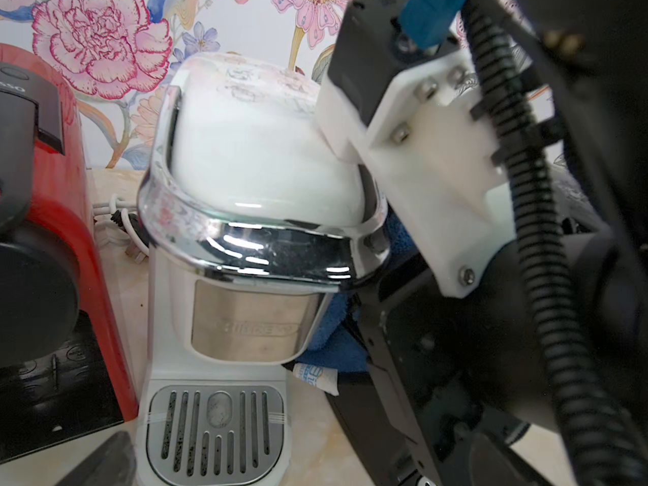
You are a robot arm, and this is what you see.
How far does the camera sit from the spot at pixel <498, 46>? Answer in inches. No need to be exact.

4

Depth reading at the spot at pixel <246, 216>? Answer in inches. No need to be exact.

4

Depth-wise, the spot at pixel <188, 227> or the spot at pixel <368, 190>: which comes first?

spot at pixel <188, 227>

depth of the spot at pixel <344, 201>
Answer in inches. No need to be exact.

5

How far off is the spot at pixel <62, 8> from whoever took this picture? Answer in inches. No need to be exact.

16

